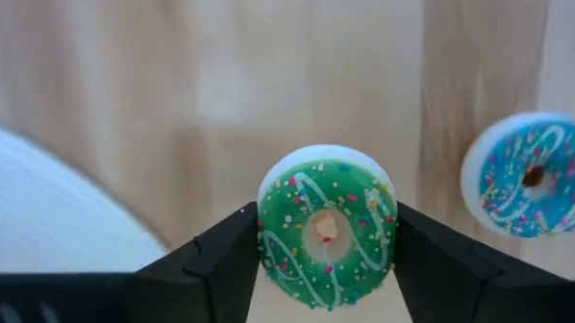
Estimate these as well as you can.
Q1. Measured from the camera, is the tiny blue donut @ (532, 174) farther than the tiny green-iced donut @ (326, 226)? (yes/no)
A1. Yes.

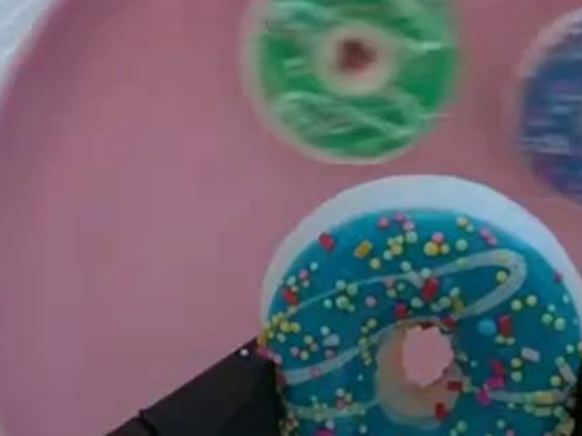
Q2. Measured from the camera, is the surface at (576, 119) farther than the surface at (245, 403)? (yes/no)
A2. Yes.

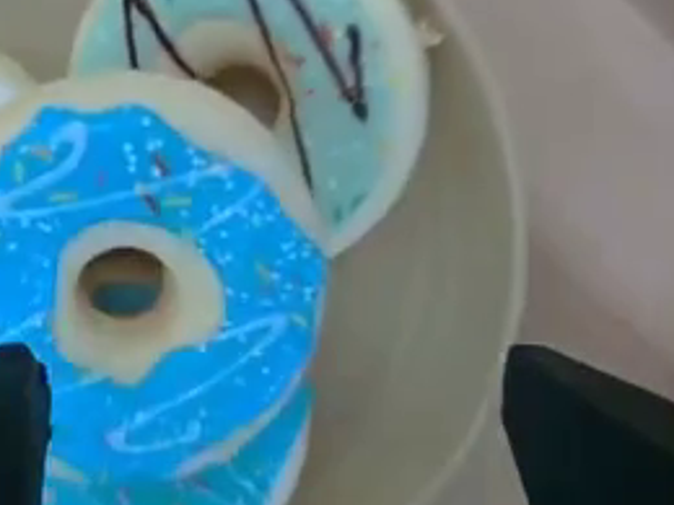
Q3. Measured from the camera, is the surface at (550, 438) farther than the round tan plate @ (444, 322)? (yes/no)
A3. No.

